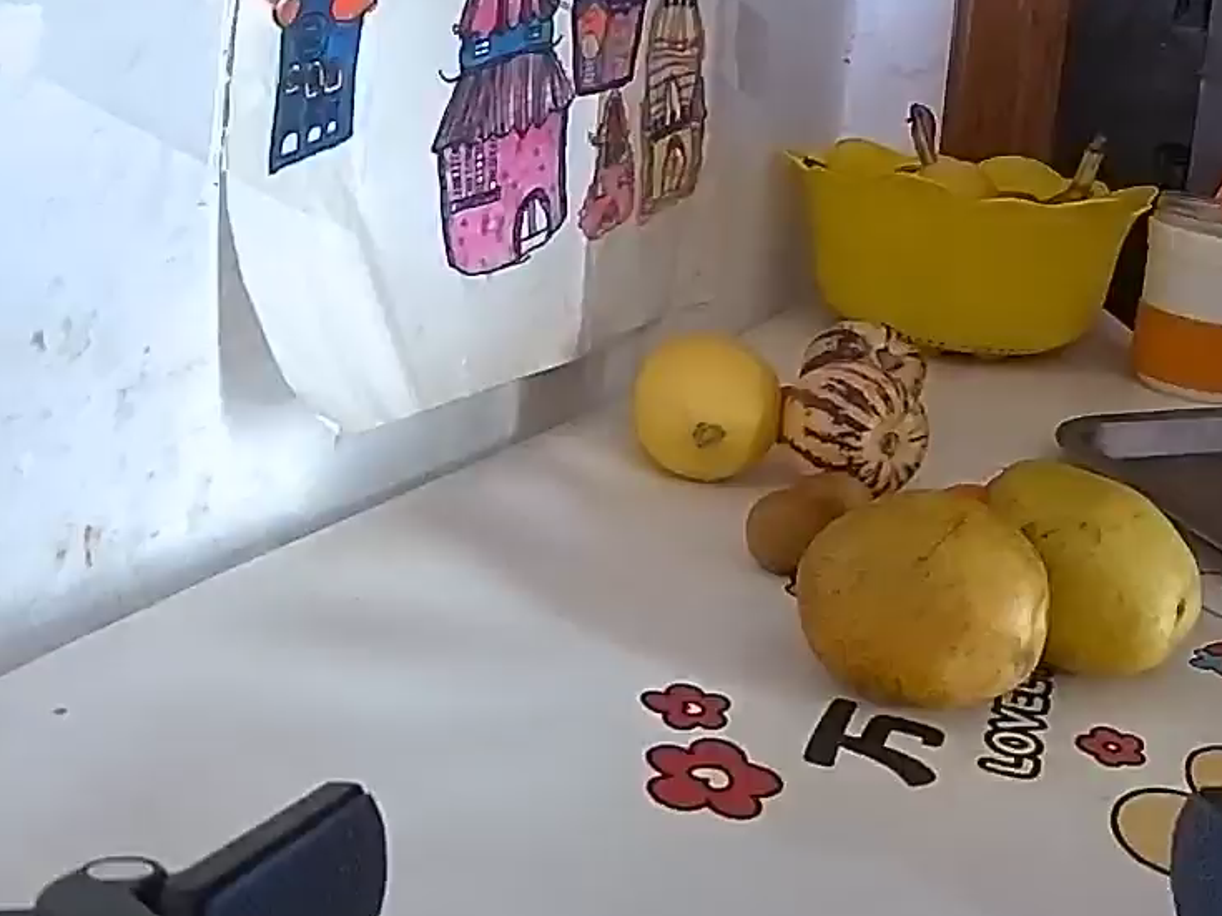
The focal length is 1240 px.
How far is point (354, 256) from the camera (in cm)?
32.9
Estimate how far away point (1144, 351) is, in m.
0.68
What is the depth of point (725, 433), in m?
0.43
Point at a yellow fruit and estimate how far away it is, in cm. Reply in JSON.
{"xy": [1123, 572], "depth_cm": 31.8}
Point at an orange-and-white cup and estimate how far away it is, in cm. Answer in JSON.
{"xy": [1206, 316], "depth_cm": 64.3}
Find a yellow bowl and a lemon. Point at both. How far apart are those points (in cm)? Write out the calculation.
Yellow bowl: at (985, 278), depth ≈ 63.2 cm
Lemon: at (707, 391), depth ≈ 43.5 cm
Difference across the image ≈ 15.4 cm
Depth difference = 63.2 - 43.5 = 19.7 cm
Total distance = √(difference across the image² + depth difference²) = √(15.4² + 19.7²) = 25.0 cm
